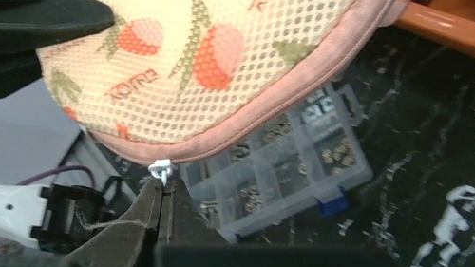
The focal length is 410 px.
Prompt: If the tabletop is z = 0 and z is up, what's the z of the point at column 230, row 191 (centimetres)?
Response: around 3.3 cm

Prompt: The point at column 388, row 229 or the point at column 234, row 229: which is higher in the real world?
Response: the point at column 234, row 229

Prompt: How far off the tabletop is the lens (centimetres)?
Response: around 36.7 cm

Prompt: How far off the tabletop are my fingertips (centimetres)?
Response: around 27.1 cm

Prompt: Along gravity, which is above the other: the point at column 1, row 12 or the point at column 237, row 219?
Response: the point at column 1, row 12

